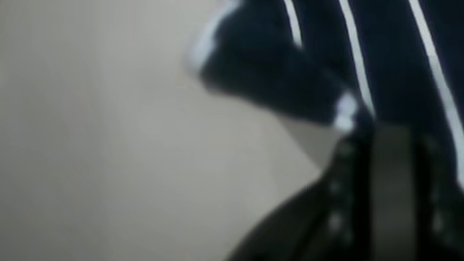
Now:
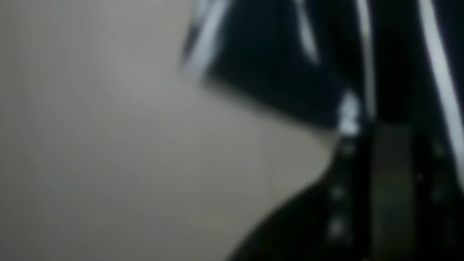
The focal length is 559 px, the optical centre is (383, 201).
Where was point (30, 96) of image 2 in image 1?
[102, 251]
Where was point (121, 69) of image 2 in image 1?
[178, 231]
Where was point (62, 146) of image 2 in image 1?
out of view
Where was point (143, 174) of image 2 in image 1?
out of view
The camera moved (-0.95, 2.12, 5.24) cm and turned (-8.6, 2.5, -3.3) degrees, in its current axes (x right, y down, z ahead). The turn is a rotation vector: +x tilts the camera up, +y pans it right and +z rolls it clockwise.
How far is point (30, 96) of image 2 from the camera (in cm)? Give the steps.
Match in image 1: (102, 251)
Lens distortion: small
With the camera's turn undone = (102, 251) rotated by (8.6, -2.5, 3.3) degrees = (71, 150)
Shift in y = 150 - 96 = 54 px
Pixels from centre = 150 - 201 = -51 px
Depth = (focal length × move down - pixels from centre × move ahead) / shift = (559 × 2.12 - (-51) × 5.24) / 54 = (1185.08 - (-267.24)) / 54 = 1452.32 / 54 = 26.9 cm
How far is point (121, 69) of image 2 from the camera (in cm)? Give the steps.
Match in image 1: (178, 231)
Lens distortion: small
With the camera's turn undone = (178, 231) rotated by (8.6, -2.5, 3.3) degrees = (150, 134)
Shift in y = 134 - 69 = 65 px
Pixels from centre = 134 - 201 = -67 px
Depth = (focal length × move down - pixels from centre × move ahead) / shift = (559 × 2.12 - (-67) × 5.24) / 65 = (1185.08 - (-351.08)) / 65 = 1536.16 / 65 = 23.6 cm
